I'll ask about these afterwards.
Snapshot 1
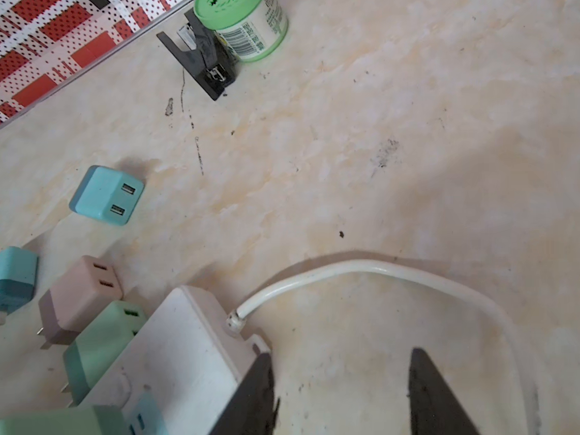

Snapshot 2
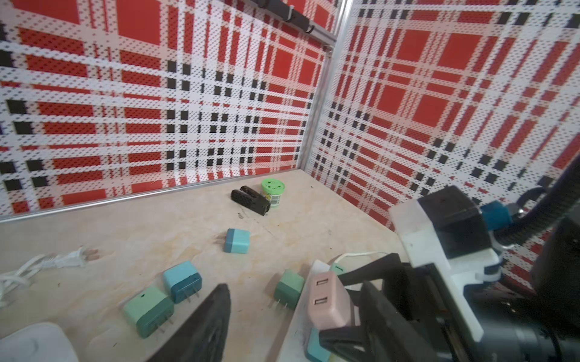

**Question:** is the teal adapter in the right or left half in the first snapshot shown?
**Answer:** Left

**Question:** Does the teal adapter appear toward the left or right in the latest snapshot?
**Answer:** Left

